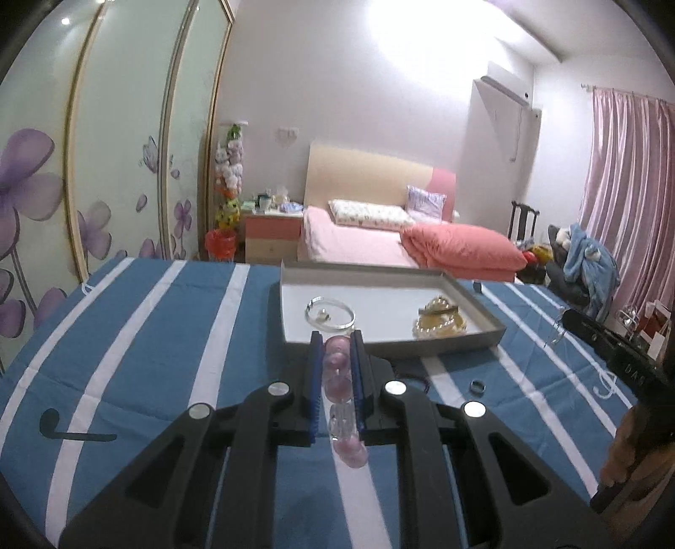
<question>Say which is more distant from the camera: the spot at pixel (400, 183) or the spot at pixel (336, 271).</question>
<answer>the spot at pixel (400, 183)</answer>
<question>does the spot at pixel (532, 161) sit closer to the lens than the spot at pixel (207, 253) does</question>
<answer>no</answer>
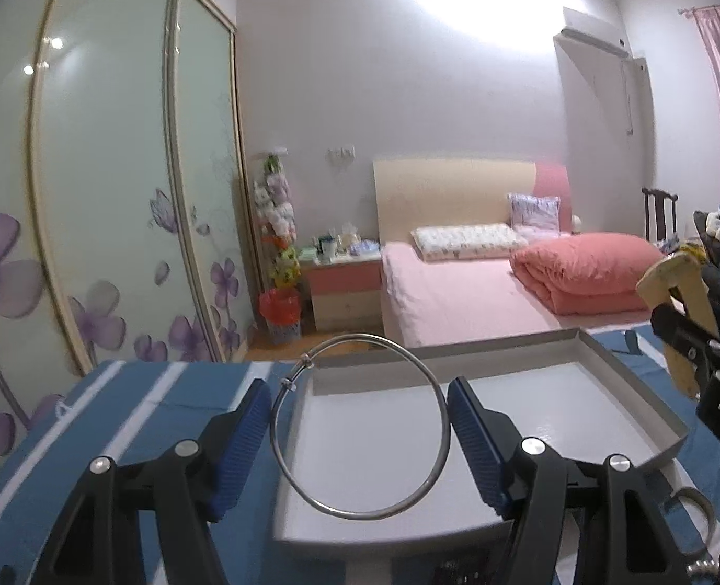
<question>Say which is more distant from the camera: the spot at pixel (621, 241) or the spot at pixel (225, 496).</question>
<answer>the spot at pixel (621, 241)</answer>
